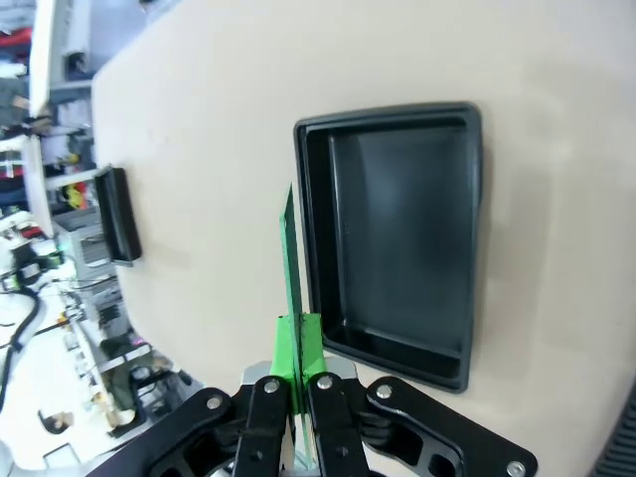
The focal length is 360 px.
Pick the farther one: point 164,57 or point 537,319.
point 164,57
Could you work out the distance between point 500,50 and point 164,57? (in inches) Number only.
16.5
How far into the scene is point 152,380, counting from the camera? (in inches) Number only.
106.6
What's the 3D distance point 479,22 to point 537,319? (in inches) Number only.
7.8
What depth would a depth sensor at the camera report for point 479,22? (in inches) Number only.
7.1
hey which is further back, point 201,133 or point 500,50
point 201,133
